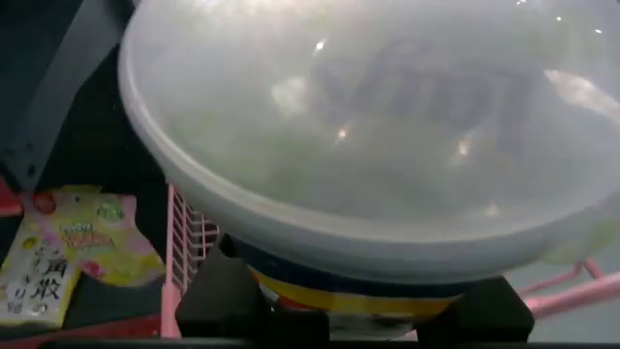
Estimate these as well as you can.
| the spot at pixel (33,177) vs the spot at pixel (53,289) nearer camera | spot at pixel (33,177) |
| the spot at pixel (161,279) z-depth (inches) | 22.6 |
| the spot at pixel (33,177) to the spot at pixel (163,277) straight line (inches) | 15.6 |
